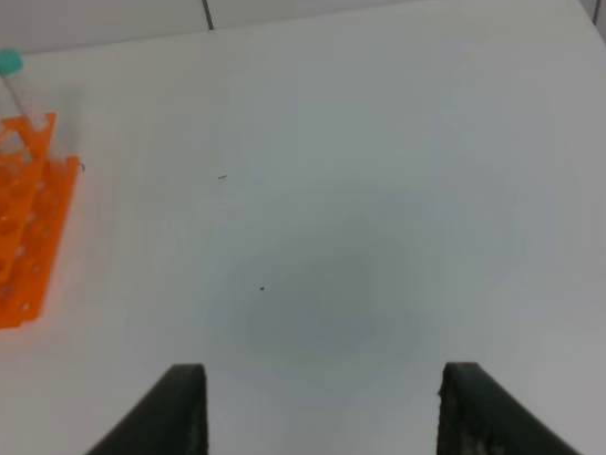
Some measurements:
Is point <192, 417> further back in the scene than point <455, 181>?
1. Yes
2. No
2

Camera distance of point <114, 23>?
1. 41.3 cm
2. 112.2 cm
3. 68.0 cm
3

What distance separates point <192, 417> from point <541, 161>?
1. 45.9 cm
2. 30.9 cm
1

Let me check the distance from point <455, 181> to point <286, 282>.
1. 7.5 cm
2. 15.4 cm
2

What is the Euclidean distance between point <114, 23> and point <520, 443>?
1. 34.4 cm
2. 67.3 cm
2

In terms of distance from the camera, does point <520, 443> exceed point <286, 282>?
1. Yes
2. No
2

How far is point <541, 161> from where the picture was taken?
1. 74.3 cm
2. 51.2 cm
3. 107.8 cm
2

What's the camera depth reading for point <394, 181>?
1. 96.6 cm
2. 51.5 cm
2

